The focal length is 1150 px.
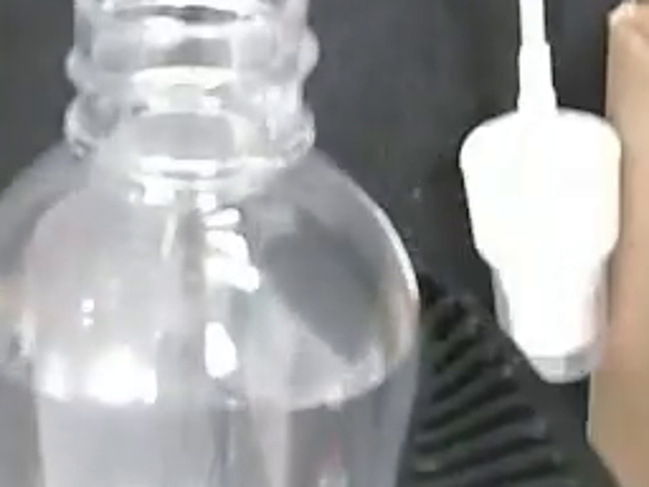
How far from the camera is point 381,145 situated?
0.19 m

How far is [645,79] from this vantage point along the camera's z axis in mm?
170

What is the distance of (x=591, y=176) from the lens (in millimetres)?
178

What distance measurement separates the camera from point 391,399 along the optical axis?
0.363 ft

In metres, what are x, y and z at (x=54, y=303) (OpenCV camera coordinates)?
(-0.024, 0.006, 0.102)

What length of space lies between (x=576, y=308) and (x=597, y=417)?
0.099 feet

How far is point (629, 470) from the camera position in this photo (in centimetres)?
20.2

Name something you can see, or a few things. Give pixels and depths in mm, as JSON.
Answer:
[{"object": "uncapped bottle", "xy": [181, 447], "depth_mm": 101}]

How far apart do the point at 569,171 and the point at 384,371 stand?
7.8 centimetres

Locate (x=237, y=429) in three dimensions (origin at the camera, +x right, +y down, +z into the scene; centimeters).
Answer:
(-0.8, 1.6, 10.2)

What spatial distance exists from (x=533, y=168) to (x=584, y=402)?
0.190 ft

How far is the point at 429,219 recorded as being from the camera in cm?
19.9

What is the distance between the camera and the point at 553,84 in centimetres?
18.9

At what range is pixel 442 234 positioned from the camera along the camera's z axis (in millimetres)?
201
